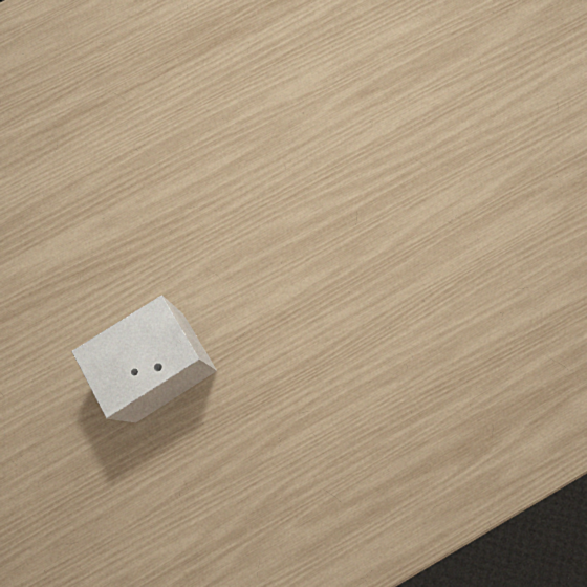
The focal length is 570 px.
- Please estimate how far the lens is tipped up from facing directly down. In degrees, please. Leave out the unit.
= 16
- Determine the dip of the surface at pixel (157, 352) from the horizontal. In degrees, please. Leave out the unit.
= 0
